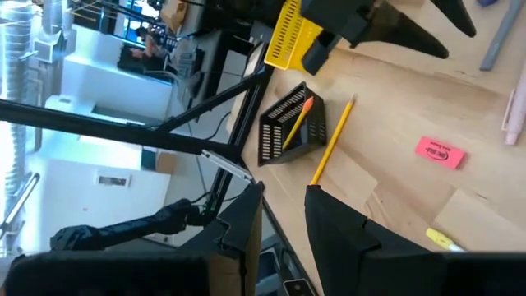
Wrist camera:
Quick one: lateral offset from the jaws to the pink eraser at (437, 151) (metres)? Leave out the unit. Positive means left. -0.175
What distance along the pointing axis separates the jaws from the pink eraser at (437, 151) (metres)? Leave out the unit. 0.165
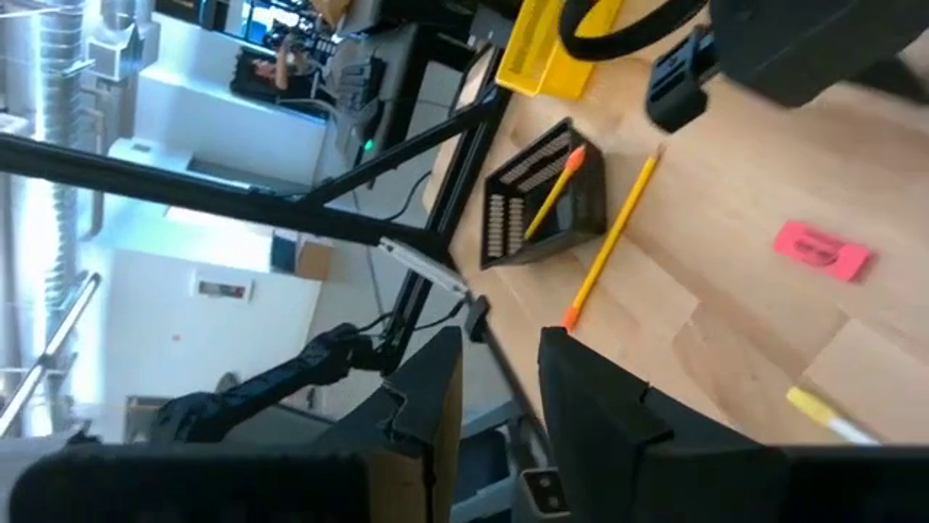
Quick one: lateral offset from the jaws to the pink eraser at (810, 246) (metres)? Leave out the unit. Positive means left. -0.192
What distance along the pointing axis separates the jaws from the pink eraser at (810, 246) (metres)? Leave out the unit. 0.162
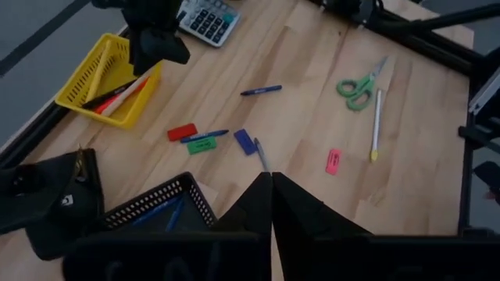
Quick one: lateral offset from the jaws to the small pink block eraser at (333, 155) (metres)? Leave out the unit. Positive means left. -0.145
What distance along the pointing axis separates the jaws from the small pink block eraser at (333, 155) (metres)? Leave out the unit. 0.347
